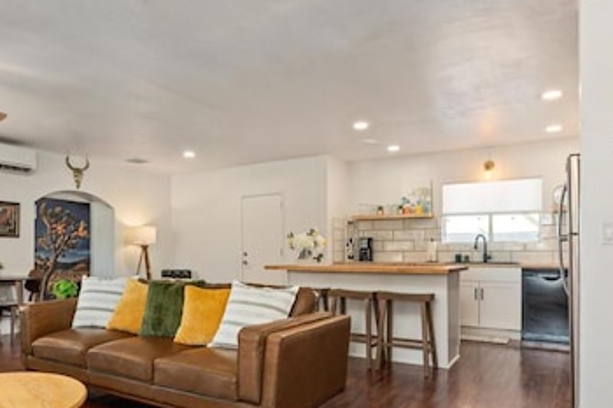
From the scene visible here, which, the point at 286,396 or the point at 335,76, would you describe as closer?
the point at 286,396

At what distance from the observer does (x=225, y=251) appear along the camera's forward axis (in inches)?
315

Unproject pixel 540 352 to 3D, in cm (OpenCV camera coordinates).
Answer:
(243, 161, 539)

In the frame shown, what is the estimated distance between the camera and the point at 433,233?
23.9ft

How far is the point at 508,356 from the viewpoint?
5.18 meters

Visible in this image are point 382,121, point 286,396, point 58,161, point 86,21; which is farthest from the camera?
point 58,161

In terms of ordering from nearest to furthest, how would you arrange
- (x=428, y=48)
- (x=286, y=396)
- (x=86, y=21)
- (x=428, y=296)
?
(x=286, y=396) → (x=86, y=21) → (x=428, y=48) → (x=428, y=296)

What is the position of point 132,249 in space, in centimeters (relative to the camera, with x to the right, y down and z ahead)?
(-296, 77, 776)

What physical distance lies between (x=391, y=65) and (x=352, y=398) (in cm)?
253

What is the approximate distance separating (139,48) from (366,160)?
481 cm

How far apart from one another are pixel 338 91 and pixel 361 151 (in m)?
2.63

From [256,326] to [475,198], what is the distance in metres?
5.21

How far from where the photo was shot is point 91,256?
24.1 feet

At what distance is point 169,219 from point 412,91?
533 cm

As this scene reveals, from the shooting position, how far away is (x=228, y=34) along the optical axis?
3282 mm

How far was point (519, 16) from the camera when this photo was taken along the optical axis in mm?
3346

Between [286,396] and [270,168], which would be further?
[270,168]

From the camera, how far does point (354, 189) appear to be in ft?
25.7

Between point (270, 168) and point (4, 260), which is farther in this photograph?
point (270, 168)

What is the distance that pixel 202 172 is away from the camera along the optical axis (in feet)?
27.3

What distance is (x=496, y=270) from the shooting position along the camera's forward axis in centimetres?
631

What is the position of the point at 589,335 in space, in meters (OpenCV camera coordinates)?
(1.59, 0.78, 2.97)

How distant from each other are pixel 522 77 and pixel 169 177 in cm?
597
